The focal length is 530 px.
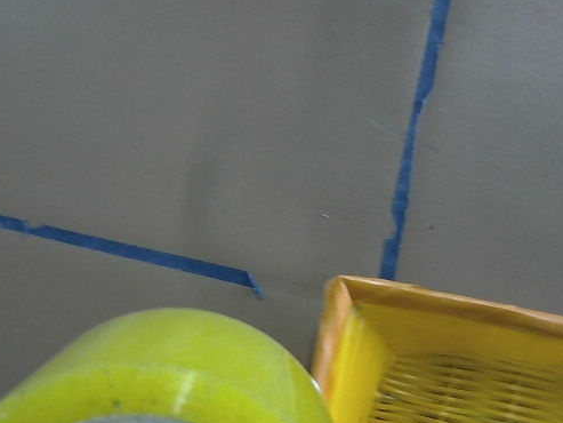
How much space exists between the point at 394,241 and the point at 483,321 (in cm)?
9.0

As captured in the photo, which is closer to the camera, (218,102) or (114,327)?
(114,327)

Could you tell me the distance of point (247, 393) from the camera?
10.9cm

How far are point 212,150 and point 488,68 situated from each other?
19.1cm

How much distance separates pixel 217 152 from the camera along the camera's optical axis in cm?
37.7

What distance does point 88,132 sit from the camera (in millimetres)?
404

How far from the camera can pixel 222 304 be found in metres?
0.360

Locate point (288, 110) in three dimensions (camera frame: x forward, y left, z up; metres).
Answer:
(0.368, -0.005, 0.070)

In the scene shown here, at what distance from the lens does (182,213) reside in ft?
1.236

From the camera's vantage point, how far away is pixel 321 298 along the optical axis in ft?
1.132

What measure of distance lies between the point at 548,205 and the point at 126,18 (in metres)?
0.328

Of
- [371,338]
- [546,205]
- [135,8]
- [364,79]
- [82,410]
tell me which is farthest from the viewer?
[135,8]

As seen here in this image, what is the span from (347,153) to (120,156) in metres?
0.170

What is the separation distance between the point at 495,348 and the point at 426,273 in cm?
6.1

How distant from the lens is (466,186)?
1.094ft

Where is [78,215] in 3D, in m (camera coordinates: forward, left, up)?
(0.396, 0.153, -0.003)

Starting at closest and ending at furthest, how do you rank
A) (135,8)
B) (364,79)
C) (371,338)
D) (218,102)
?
(371,338) → (364,79) → (218,102) → (135,8)

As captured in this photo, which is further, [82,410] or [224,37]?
[224,37]

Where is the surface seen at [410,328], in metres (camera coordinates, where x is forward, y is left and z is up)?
(0.291, -0.071, -0.065)

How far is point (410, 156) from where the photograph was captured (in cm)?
34.4

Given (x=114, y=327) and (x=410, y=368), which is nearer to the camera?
(x=114, y=327)

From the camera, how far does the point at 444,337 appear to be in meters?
0.291

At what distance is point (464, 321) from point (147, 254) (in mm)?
221
